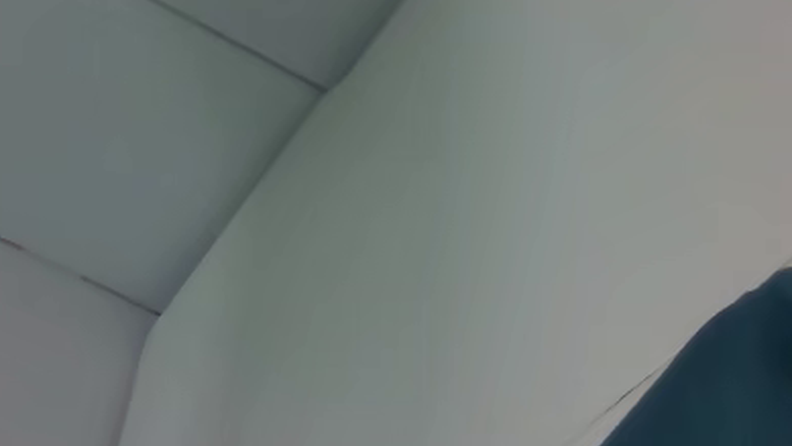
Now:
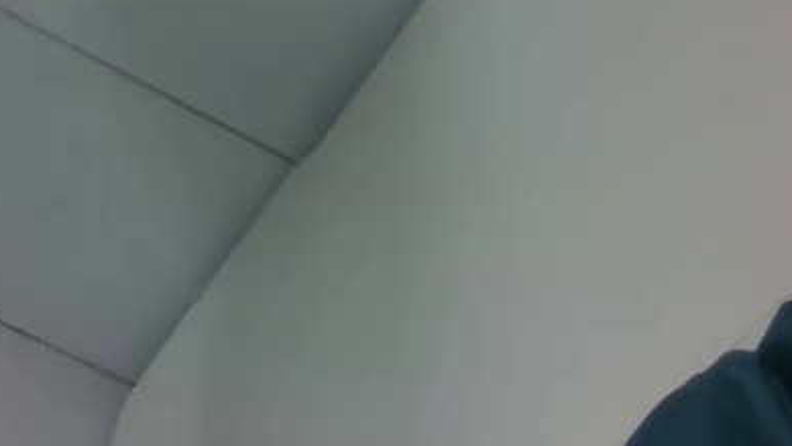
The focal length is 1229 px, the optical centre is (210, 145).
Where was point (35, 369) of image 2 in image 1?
[60, 297]
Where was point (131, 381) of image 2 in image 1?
[156, 310]
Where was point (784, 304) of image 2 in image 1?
out of view
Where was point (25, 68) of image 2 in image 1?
out of view
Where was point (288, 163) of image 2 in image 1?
[318, 91]
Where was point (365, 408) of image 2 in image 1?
[394, 334]
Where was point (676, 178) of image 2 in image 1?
[727, 95]
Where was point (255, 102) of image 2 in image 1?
[284, 29]
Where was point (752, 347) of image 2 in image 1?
out of view
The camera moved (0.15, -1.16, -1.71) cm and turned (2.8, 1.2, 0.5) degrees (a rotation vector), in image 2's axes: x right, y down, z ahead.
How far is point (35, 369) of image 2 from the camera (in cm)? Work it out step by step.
Match in image 1: (60, 297)
Lens distortion: small
Corrected for the turn = (60, 297) rotated by (-2.8, -1.2, -0.5) degrees = (34, 360)
Disparity in y = 360 - 369 = -9 px, too small to triangulate
Estimated depth ~ 133.4 cm
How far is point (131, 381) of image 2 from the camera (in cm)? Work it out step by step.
Match in image 1: (156, 310)
Lens distortion: small
Corrected for the turn = (156, 310) rotated by (-2.8, -1.2, -0.5) degrees = (131, 372)
Disparity in y = 372 - 381 = -9 px, too small to triangulate
Estimated depth ~ 136.6 cm
